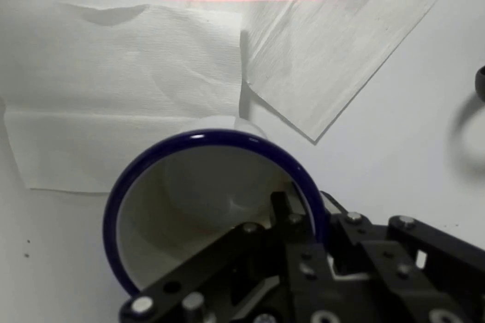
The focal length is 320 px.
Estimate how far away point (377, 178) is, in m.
0.28
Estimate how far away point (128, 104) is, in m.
0.26
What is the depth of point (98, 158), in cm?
27.8
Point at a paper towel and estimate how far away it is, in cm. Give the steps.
Location: (123, 74)
Endpoints: (1, 96), (239, 96)
Apparent span = 239 − 1 = 238 px
Physical span ≈ 19.4 cm
Distance from the camera = focal length × physical span ÷ apparent span = 320 × 19.4 ÷ 238 = 26.1 cm
